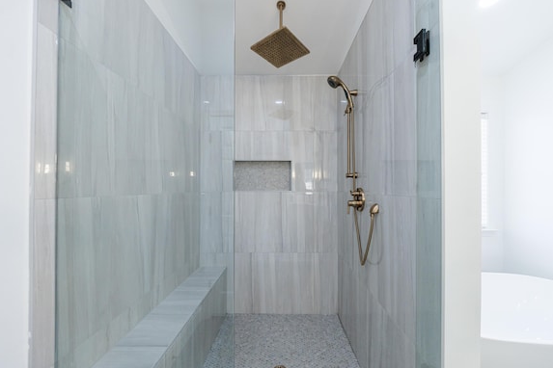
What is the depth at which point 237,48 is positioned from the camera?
2.57 metres

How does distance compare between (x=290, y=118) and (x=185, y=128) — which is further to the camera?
(x=290, y=118)

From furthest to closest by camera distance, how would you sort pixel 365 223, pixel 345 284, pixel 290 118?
pixel 290 118
pixel 345 284
pixel 365 223

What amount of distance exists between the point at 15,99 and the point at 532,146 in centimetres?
345

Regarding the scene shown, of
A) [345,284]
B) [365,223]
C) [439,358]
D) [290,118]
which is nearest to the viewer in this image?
[439,358]

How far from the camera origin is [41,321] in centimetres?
101

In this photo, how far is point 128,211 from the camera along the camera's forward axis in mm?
1270

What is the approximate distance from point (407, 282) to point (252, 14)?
196cm

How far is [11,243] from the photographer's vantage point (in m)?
0.97

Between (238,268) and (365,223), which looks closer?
(365,223)

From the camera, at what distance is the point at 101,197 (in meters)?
1.22

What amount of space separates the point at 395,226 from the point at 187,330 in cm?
104

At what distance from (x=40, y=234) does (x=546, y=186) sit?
332 centimetres

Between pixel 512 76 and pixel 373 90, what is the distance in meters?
1.99

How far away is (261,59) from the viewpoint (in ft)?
9.08

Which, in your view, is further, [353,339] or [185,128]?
[353,339]

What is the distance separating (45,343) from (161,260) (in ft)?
1.49

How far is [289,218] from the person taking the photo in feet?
10.1

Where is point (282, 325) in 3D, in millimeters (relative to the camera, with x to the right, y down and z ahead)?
(56, 1333, 2778)

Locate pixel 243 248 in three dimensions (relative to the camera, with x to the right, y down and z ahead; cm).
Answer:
(-34, 67, 310)

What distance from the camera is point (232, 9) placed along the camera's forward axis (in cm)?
126

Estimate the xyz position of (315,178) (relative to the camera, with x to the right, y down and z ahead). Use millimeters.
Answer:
(405, -54, 3100)

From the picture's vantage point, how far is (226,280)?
1.30 metres
